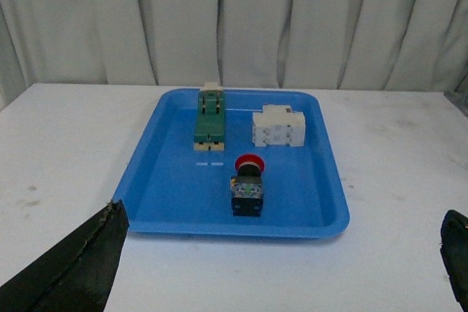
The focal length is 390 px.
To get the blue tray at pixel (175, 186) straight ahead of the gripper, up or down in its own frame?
down
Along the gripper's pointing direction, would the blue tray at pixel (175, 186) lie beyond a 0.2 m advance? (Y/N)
Y
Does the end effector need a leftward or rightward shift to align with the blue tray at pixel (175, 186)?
left
